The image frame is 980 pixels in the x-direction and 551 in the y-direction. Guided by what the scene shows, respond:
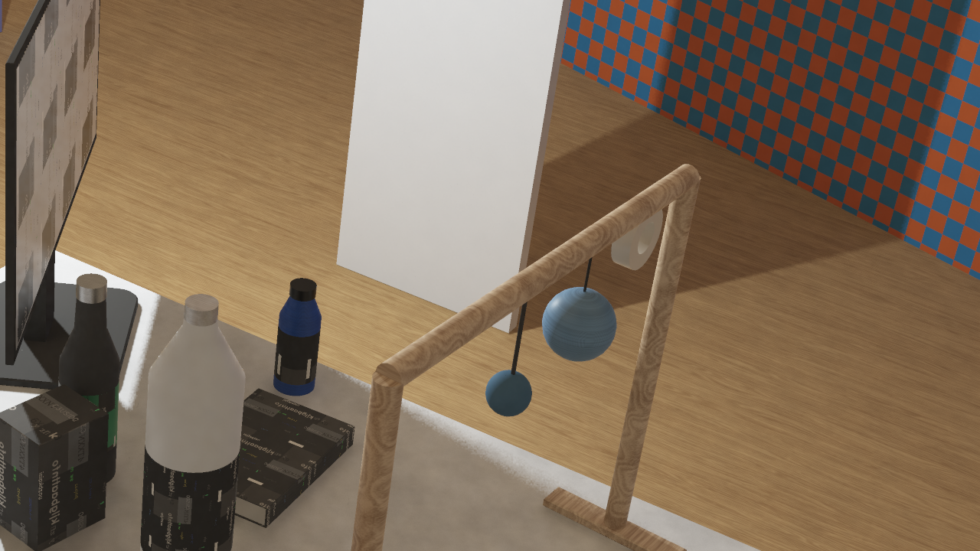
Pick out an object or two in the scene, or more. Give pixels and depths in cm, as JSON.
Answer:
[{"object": "ball", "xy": [579, 324], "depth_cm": 155.1}, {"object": "bottle", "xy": [298, 340], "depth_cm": 199.4}]

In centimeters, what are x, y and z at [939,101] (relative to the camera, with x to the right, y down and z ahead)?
(102.2, -39.6, 402.8)

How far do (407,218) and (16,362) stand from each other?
5.415ft

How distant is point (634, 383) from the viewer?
1.791m

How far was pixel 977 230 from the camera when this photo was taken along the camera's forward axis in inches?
159.22

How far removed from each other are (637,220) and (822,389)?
6.797 ft

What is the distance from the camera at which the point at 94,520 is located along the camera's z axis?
70.17 inches

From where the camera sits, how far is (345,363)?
11.186ft

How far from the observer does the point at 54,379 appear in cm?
197.7

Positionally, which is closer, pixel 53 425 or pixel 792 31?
pixel 53 425

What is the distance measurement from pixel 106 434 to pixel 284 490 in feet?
0.658

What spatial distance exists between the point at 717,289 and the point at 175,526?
2.355 metres

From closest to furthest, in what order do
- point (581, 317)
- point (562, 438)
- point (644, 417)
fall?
point (581, 317), point (644, 417), point (562, 438)

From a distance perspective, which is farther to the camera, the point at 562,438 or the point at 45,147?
the point at 562,438

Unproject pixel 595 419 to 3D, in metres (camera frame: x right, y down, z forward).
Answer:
(0.199, 0.273, 3.355)

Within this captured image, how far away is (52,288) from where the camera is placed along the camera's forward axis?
6.734ft

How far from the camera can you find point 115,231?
3732 mm

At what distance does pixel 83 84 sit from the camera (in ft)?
6.778
